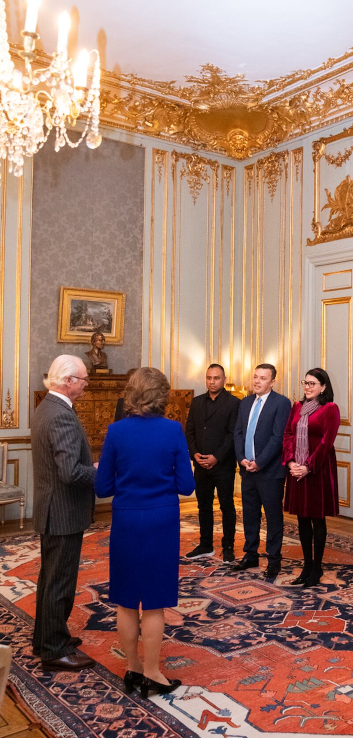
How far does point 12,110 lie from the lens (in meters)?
4.88

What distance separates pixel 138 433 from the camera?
2.85 m

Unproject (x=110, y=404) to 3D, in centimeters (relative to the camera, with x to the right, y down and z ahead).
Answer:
(-71, 39, 710)

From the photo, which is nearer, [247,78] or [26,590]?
[26,590]

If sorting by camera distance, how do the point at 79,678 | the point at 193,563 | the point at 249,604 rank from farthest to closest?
the point at 193,563 > the point at 249,604 > the point at 79,678

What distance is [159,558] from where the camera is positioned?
114 inches

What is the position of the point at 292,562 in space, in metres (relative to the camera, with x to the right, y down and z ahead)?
(0.94, 1.57, 5.30)

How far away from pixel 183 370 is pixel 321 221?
2.48 meters

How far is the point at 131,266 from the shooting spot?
786cm

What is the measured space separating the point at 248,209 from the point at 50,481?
6.33 meters

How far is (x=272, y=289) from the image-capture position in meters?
8.37

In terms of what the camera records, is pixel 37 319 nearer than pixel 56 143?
No

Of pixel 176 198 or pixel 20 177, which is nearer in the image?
pixel 20 177

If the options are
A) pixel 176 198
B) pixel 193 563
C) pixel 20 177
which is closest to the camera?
pixel 193 563

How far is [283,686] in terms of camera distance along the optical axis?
316 cm

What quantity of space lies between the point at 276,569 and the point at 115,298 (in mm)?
3925

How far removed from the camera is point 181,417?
7777 mm

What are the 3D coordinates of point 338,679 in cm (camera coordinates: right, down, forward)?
(80, 153, 323)

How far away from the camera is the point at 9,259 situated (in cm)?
695

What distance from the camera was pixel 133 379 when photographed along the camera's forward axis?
2895 mm

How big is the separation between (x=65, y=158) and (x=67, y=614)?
5396 mm

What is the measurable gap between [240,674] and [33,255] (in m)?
5.09

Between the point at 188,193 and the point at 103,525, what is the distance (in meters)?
4.32
